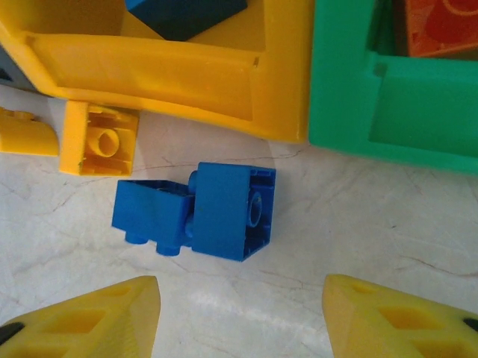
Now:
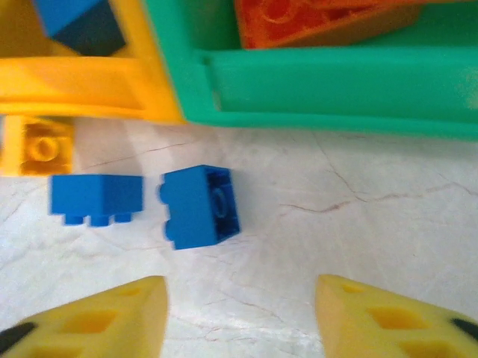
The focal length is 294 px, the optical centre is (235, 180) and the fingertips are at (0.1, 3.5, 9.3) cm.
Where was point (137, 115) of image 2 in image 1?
[237, 127]
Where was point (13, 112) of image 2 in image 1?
[78, 98]
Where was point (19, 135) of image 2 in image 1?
[82, 126]
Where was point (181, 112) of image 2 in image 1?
[306, 131]
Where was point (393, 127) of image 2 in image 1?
out of view
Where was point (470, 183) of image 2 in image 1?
out of view
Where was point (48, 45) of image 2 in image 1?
[120, 20]
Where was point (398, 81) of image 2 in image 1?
out of view
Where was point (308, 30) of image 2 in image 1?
out of view
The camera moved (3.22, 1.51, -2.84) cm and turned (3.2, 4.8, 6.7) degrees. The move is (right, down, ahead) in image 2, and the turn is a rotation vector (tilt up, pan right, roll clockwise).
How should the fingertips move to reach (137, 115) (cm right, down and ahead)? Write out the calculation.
In image 1: (237, 127)
Lens distortion: small
Corrected for the turn = (237, 127) rotated by (-3.2, -4.8, -6.7) degrees = (207, 145)
Disparity in x = 207 - 137 = 70 px
Pixels from centre = 207 - 235 = -28 px
Depth = (focal length * move right - pixels from centre * move ahead) / disparity = (294 * 3.22 - (-28) * (-2.84)) / 70 = (946.68 - 79.52) / 70 = 867.16 / 70 = 12.4 cm
Right of the camera = (x - centre x) * depth / focal length = (137 - 235) * 12.4 / 294 = -4.1 cm
Down from the camera = (y - centre y) * depth / focal length = (115 - 180) * 12.4 / 294 = -2.7 cm
From the fingertips = (right, down, depth) - fingertips = (-4.1, -2.7, 12.4) - (0.1, 3.5, 9.3) = (-4.2, -6.2, 3.1) cm
Between the fingers? no
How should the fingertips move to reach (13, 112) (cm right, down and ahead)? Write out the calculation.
In image 1: (78, 98)
Lens distortion: small
Corrected for the turn = (78, 98) rotated by (-3.2, -4.8, -6.7) degrees = (39, 133)
Disparity in x = 39 - 13 = 26 px
Pixels from centre = 39 - 235 = -196 px
Depth = (focal length * move right - pixels from centre * move ahead) / disparity = (294 * 3.22 - (-196) * (-2.84)) / 26 = (946.68 - 556.64) / 26 = 390.04 / 26 = 15.0 cm
Right of the camera = (x - centre x) * depth / focal length = (13 - 235) * 15.0 / 294 = -11.3 cm
Down from the camera = (y - centre y) * depth / focal length = (112 - 180) * 15.0 / 294 = -3.5 cm
From the fingertips = (right, down, depth) - fingertips = (-11.3, -3.5, 15.0) - (0.1, 3.5, 9.3) = (-11.4, -7.0, 5.7) cm
Between the fingers? no
